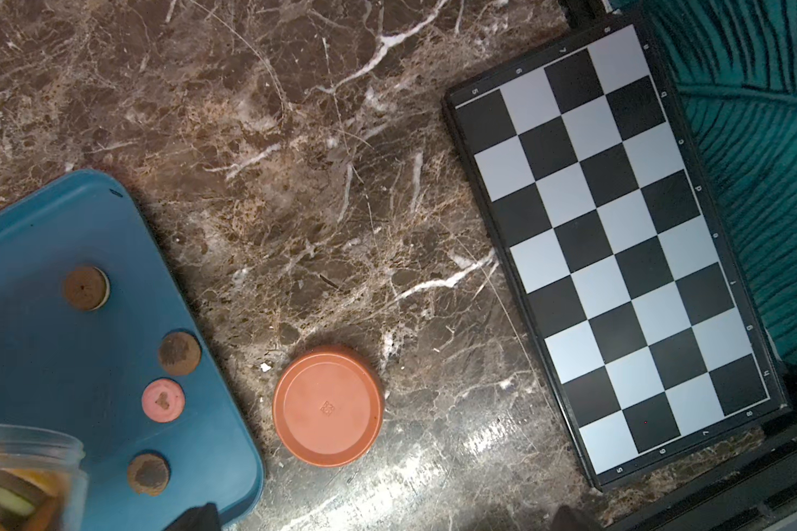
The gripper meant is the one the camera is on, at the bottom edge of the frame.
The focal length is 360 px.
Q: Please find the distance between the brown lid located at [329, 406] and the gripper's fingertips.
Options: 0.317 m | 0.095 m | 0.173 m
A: 0.173 m
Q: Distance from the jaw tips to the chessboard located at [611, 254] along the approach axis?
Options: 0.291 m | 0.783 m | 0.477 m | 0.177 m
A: 0.177 m
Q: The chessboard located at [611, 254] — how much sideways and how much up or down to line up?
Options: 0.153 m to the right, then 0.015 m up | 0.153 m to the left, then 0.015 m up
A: 0.153 m to the right, then 0.015 m up
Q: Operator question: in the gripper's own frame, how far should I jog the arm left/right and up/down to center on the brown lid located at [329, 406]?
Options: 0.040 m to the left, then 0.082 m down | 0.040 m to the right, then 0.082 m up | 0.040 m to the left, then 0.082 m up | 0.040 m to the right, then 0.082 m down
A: 0.040 m to the left, then 0.082 m down
